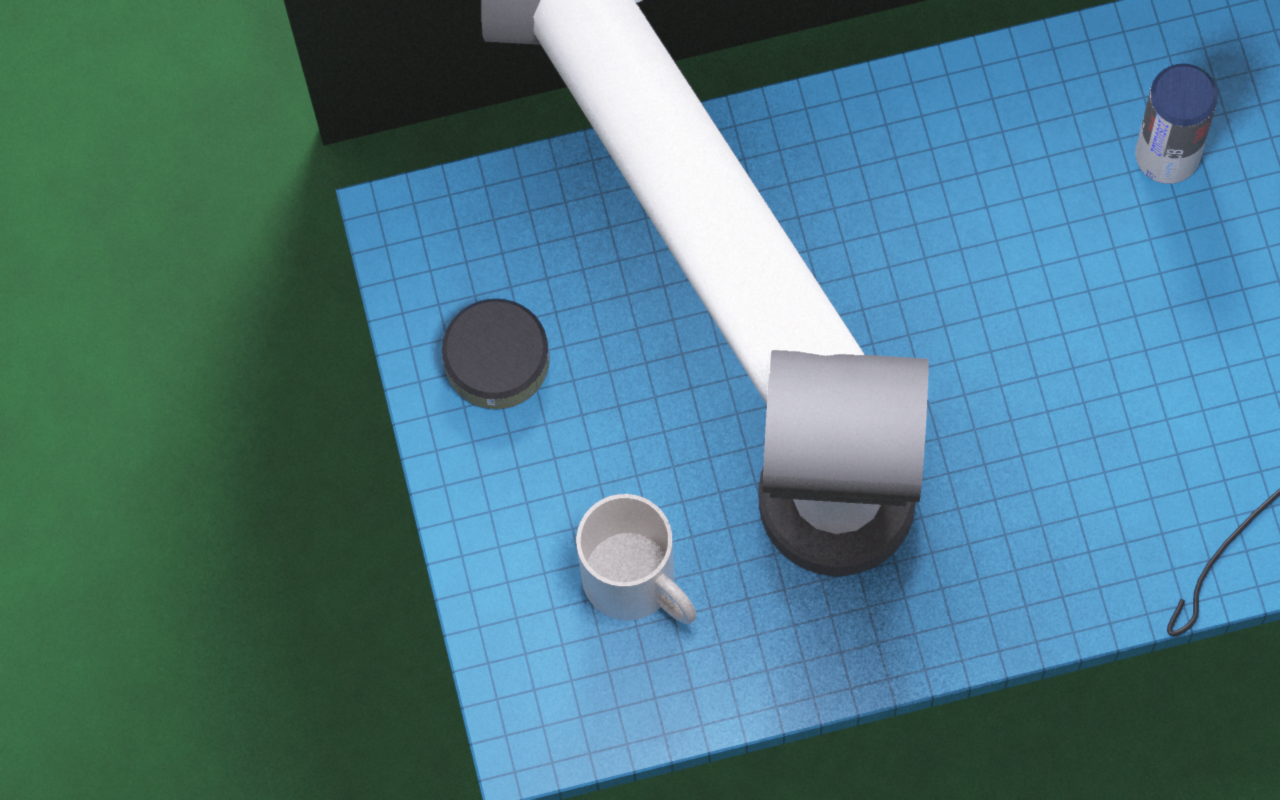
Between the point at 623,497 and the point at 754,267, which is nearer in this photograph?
the point at 754,267

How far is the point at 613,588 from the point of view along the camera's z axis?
305.1cm

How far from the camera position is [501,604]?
3145 millimetres

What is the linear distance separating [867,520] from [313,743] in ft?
3.072

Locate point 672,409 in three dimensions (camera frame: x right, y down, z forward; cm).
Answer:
(2.6, 0.8, 319.1)

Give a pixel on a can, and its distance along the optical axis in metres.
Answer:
[1176, 123], 3.116 metres

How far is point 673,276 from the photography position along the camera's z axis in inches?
127.02

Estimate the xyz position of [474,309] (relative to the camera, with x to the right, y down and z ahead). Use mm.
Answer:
(-133, -72, 3185)

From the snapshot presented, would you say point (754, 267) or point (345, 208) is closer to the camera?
point (754, 267)

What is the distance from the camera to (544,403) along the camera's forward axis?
319.6cm

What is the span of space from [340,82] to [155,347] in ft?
1.091

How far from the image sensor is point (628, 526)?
3138 mm

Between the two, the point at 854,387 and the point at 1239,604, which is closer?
the point at 854,387

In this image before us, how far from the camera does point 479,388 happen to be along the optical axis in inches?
124.57

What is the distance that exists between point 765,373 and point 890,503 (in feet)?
1.315

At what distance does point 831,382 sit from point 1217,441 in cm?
69.0

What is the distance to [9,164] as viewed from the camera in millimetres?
4067

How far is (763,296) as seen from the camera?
8.630ft
